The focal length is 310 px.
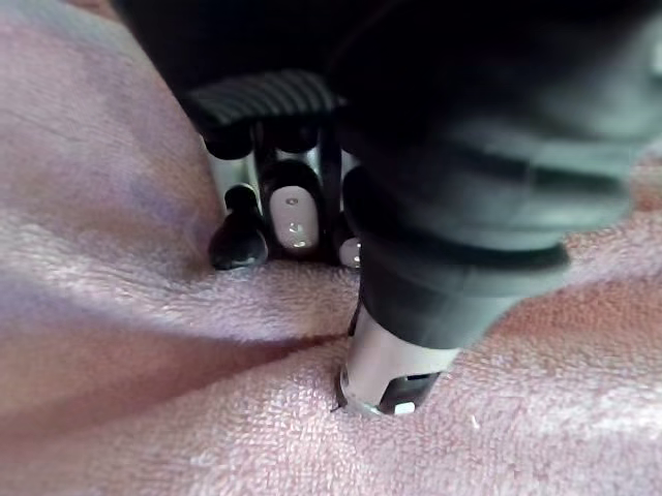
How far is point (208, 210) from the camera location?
140 millimetres

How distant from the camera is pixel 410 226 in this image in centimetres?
6.5

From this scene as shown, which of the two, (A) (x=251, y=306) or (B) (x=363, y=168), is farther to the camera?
(A) (x=251, y=306)

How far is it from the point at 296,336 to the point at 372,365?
4.0 cm

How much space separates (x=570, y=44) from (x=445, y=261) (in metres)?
0.038

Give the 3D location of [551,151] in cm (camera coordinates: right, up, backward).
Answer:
(3.6, 1.8, -5.2)

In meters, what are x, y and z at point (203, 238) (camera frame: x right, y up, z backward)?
(-0.059, 0.009, -0.136)

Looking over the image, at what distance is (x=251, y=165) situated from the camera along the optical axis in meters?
0.114

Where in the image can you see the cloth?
[124,309]

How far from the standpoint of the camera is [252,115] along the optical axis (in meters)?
0.088

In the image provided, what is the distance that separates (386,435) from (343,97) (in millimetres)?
99

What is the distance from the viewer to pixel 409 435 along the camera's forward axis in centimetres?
10.1

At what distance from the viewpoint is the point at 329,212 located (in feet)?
0.397

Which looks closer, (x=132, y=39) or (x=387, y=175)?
(x=387, y=175)

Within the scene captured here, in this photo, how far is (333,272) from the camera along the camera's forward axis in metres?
0.136

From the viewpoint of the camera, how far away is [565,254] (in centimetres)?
7.0

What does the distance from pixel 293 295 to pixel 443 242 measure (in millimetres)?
80

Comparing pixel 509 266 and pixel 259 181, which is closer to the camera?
pixel 509 266
